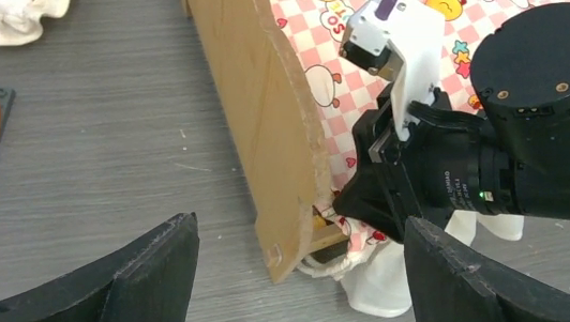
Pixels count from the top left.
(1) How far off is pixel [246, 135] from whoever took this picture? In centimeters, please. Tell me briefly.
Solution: 38.1 cm.
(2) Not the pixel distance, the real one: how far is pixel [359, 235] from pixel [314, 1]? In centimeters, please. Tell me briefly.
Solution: Approximately 21.8 cm.
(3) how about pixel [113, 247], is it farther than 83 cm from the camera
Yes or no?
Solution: no
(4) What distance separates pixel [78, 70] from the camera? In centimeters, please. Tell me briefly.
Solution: Around 51.1 cm.
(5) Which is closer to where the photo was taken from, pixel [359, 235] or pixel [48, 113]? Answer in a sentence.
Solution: That would be pixel [359, 235].
